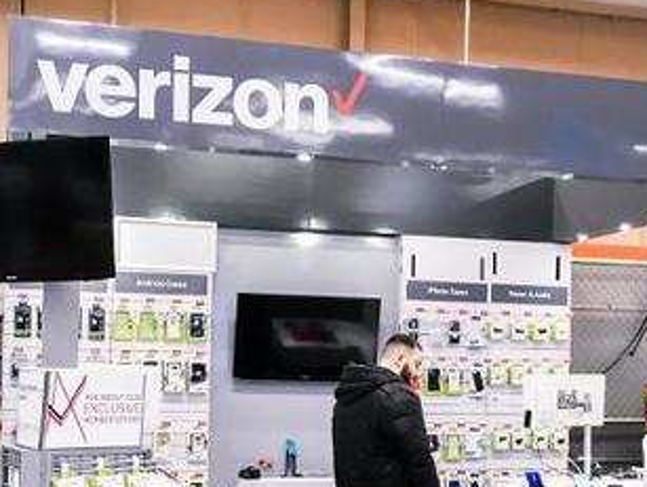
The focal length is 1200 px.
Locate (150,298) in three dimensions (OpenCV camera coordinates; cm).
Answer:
(-116, 38, 823)

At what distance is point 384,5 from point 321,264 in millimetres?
5166

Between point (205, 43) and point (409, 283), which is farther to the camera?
point (409, 283)

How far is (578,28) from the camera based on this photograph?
44.5 ft

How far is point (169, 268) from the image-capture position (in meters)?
8.27

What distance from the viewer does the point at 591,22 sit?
13592 mm

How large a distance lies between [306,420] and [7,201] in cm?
425

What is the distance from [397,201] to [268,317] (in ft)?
4.04

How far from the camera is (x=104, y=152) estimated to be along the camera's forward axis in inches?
188

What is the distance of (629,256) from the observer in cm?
1246

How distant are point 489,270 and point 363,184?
1593 mm

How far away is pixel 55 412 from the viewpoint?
4068 millimetres

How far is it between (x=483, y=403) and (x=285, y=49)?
154 inches

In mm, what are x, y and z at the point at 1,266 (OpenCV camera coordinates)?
(-1240, 97, 4787)

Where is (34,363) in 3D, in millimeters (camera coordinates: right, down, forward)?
(-1917, 810, 8171)

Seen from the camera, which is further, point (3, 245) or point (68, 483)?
point (3, 245)

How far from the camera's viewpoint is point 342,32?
1298 cm

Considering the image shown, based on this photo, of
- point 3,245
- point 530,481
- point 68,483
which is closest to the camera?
point 68,483

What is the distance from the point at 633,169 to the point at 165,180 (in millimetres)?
2941

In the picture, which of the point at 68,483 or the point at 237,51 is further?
the point at 237,51

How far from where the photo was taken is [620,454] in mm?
9663

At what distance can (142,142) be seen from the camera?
5.33 metres

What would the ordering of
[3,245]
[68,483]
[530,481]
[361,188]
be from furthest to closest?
[361,188] → [530,481] → [3,245] → [68,483]
